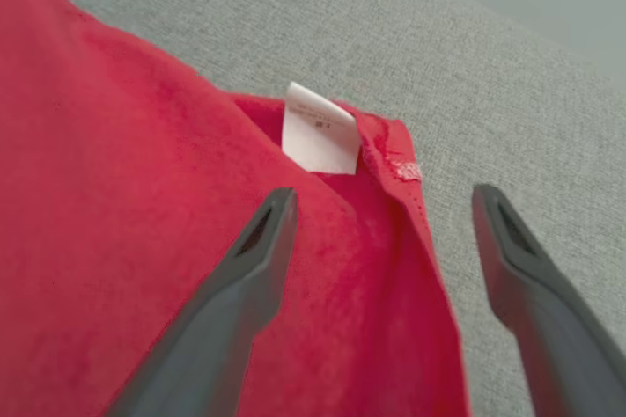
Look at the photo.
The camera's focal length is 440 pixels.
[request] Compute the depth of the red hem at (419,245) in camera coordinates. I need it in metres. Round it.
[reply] Approx. 0.14 m.
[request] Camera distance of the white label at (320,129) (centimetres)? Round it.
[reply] Approx. 14 cm.
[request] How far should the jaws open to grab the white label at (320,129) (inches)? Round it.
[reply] Approx. 1 in.
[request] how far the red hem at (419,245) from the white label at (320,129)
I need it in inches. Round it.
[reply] Approx. 2 in.
